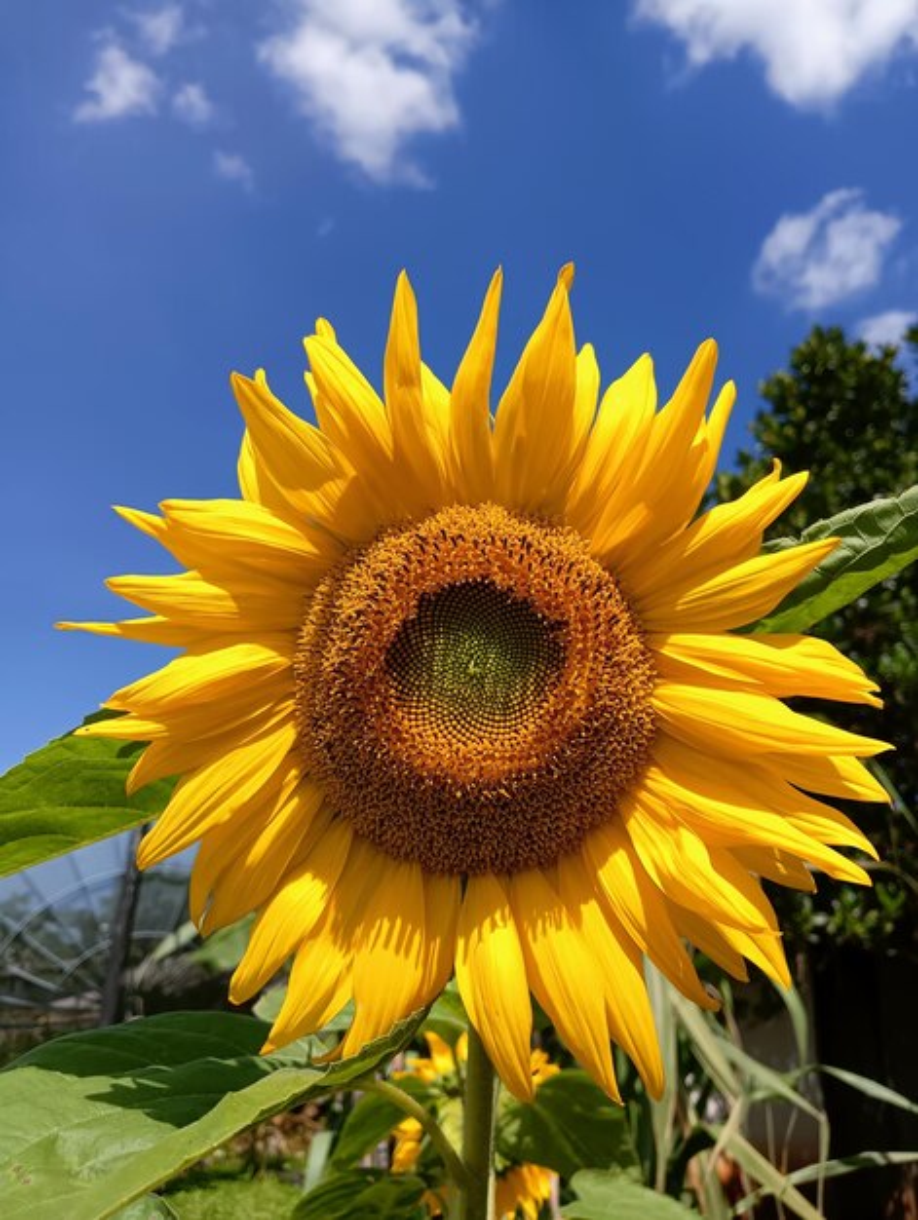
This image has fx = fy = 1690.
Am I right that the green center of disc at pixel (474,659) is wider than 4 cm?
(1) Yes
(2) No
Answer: 1
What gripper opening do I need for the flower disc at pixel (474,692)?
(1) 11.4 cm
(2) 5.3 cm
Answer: 1
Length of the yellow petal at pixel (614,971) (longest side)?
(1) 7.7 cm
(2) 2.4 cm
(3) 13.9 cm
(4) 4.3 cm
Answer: 1
